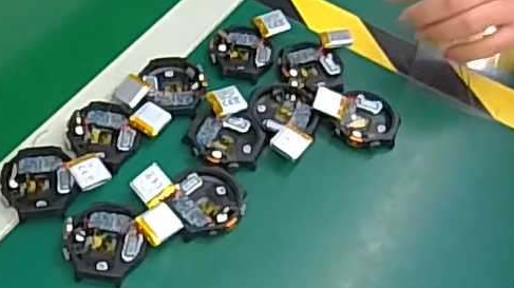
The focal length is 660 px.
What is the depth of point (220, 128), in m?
0.444
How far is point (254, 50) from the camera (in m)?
0.496
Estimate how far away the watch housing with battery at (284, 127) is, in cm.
46.0
